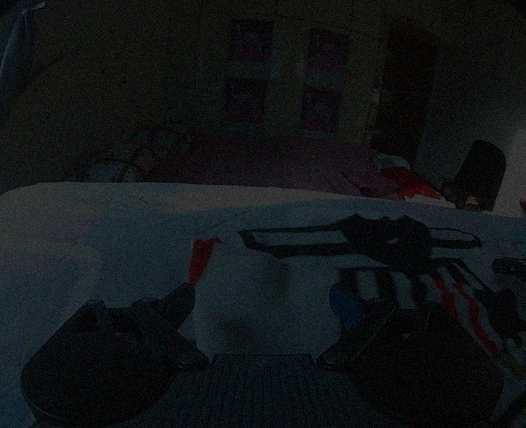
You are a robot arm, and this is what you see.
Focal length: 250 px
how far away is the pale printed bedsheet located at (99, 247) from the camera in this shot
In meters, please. 0.227 m
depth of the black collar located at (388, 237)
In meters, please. 0.284 m
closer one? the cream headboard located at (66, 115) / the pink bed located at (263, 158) the cream headboard
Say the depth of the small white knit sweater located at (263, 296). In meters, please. 0.188 m
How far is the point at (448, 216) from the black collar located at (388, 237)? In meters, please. 0.226 m
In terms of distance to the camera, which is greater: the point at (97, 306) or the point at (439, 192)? the point at (439, 192)
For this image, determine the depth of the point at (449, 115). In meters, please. 2.271 m
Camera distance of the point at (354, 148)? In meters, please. 1.744 m
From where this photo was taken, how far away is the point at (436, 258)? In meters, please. 0.264 m
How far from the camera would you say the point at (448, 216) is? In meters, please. 0.382 m
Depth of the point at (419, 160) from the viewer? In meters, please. 3.001 m
